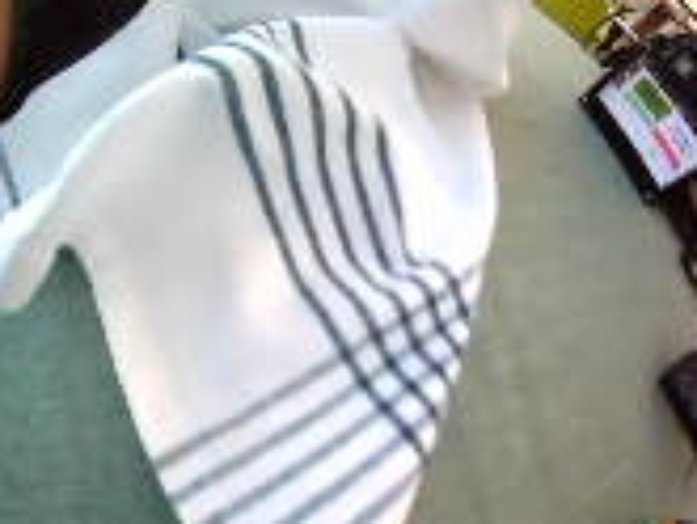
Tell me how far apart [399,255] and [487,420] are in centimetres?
7.5

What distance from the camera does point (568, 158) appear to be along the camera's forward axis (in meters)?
0.22

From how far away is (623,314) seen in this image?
0.17m

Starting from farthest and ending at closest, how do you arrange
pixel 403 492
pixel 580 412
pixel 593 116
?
pixel 593 116 → pixel 580 412 → pixel 403 492

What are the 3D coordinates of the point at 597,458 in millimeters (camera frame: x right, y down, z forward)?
(127, 97, 125)

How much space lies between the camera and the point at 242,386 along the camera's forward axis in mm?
100

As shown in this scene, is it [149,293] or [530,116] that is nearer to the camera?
[149,293]

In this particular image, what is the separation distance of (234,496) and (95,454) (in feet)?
0.17

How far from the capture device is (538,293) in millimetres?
155

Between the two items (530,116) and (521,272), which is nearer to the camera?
(521,272)

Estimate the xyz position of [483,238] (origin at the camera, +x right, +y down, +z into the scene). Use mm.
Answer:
(57, -10, 139)

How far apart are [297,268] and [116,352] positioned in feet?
0.23

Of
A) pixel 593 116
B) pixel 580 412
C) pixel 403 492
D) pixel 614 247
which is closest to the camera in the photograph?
pixel 403 492

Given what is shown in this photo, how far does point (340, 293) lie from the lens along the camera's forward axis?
117 millimetres

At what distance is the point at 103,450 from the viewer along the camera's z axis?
0.269 feet

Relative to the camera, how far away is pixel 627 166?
0.832 ft

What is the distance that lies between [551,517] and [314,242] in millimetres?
158

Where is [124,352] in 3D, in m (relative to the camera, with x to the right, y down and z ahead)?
(-0.073, 0.028, 0.095)

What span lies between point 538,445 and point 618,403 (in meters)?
0.07

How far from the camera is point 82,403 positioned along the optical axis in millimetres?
86

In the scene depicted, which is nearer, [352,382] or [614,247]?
[352,382]

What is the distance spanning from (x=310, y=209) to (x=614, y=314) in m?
0.19

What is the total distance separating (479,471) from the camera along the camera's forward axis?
111mm
